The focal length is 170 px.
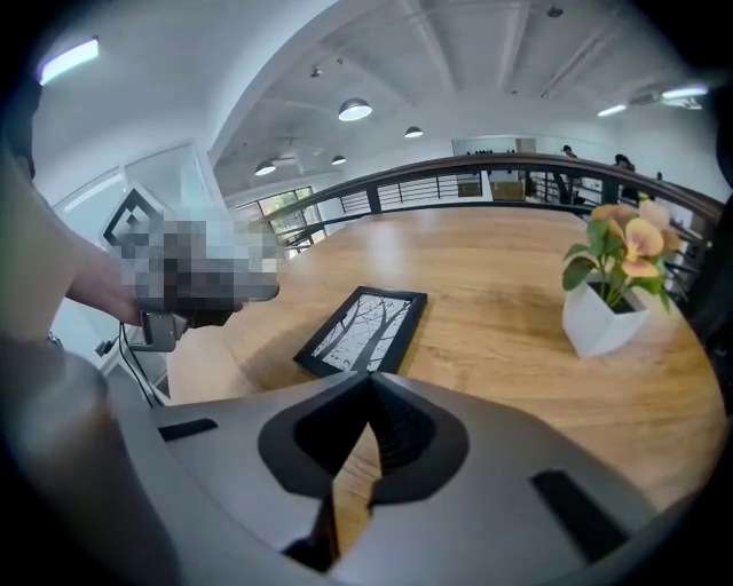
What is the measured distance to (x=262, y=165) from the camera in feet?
10.705

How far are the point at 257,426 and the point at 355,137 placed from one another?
619.0 centimetres

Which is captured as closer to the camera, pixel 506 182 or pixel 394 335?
pixel 394 335

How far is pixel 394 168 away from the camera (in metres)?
0.815

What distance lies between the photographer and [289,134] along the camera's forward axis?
3.170 metres

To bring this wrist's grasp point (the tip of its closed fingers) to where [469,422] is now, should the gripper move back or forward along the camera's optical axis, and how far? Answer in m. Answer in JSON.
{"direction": "back", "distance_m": 0.057}

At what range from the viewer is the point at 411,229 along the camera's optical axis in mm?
531

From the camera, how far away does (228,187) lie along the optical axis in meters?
3.197

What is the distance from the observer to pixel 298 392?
0.243ft

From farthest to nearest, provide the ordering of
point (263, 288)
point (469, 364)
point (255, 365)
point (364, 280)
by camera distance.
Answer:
point (364, 280), point (255, 365), point (263, 288), point (469, 364)

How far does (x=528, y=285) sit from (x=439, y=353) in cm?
18.2

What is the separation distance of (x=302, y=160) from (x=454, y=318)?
568.7 cm

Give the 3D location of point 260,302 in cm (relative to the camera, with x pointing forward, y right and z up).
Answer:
(35.0, -24.4, -3.3)

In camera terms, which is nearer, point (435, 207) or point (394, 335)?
point (394, 335)

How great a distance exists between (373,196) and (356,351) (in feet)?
3.292

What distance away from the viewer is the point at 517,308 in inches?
7.01

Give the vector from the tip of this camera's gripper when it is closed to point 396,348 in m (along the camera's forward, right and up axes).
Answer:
(0.066, 0.035, -0.010)

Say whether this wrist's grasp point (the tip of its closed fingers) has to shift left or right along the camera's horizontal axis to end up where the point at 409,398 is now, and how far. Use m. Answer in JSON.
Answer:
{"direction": "right", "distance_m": 0.026}

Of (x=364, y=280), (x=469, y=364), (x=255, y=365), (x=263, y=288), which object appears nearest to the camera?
(x=469, y=364)

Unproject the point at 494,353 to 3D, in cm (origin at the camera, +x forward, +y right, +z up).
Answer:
(14.5, 12.4, -6.5)

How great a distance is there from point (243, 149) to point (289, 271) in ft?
15.250

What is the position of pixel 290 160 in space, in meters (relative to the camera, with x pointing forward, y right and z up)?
(3.828, -2.146, 3.452)

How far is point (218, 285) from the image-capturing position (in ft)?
0.431

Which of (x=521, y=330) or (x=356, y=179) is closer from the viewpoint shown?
(x=521, y=330)

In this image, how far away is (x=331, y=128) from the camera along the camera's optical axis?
364.5 centimetres

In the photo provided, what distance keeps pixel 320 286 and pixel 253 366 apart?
0.191 m

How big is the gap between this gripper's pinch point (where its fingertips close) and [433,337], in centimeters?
10.9
